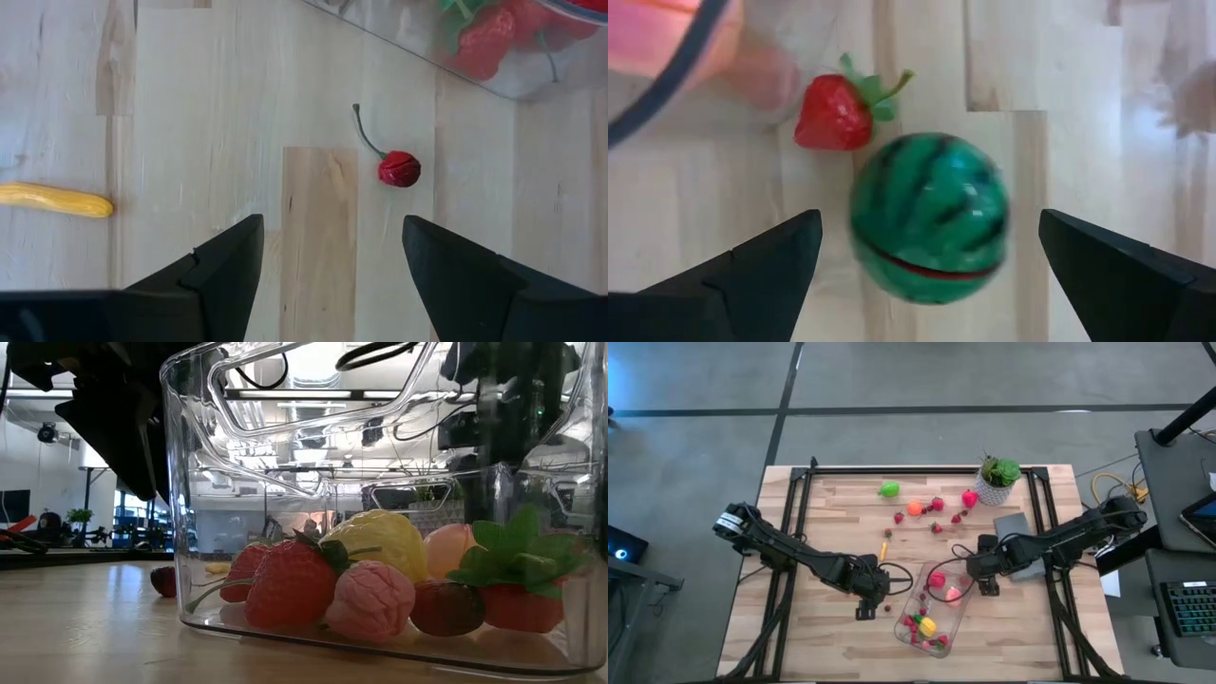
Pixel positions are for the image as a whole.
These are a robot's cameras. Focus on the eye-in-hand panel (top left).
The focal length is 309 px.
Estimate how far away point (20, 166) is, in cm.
17.9
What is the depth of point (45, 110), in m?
0.179
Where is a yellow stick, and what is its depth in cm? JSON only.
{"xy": [57, 199], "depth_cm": 16.9}
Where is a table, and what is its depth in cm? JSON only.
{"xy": [327, 275], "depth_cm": 17.8}
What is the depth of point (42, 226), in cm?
17.9
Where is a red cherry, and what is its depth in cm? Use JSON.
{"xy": [399, 170], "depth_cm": 16.2}
